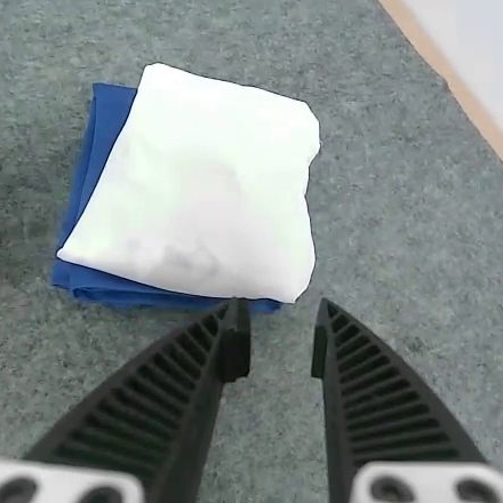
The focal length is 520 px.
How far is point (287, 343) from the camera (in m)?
0.316
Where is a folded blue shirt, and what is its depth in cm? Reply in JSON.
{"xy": [104, 138], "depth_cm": 30.9}
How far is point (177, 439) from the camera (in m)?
0.087
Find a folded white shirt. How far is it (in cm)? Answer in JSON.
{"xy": [206, 194], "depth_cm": 29.7}
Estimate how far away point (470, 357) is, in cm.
35.2
